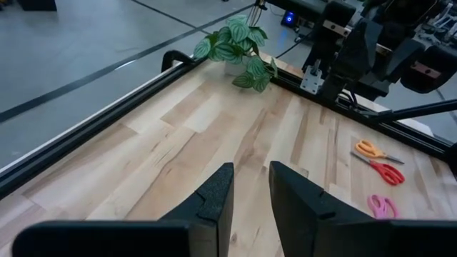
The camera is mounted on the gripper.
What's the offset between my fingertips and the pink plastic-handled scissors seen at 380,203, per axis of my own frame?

10.8 inches right; 8.8 inches down; 10.6 inches forward

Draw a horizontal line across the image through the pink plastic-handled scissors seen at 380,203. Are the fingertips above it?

yes

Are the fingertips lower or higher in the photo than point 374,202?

higher

